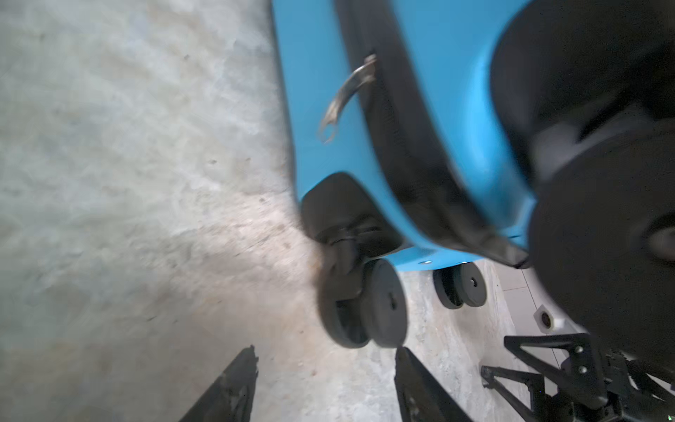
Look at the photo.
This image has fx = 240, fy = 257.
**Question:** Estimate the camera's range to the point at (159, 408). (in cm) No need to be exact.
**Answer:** Depth: 10 cm.

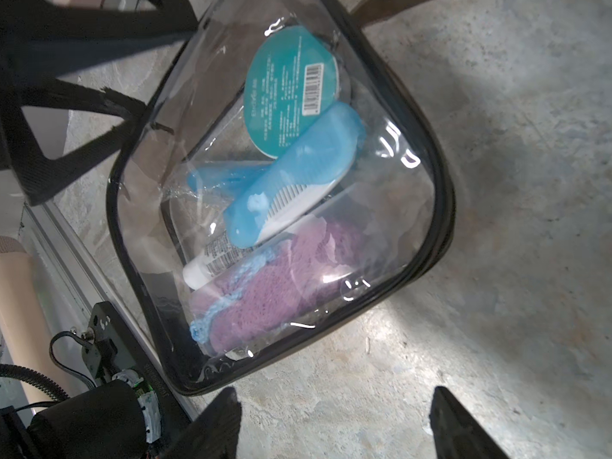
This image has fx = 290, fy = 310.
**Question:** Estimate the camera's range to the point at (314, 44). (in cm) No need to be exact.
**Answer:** Depth: 14 cm.

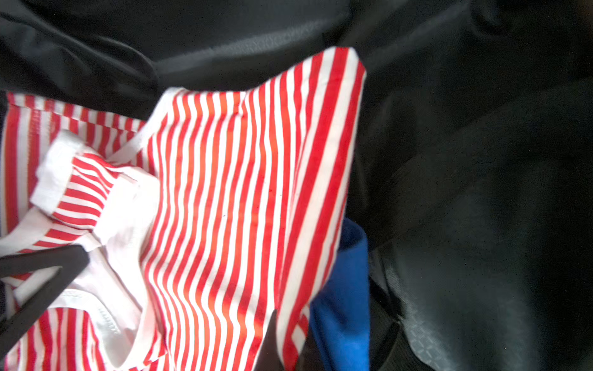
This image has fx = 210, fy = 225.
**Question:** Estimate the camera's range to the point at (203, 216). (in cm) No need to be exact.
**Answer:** Depth: 12 cm.

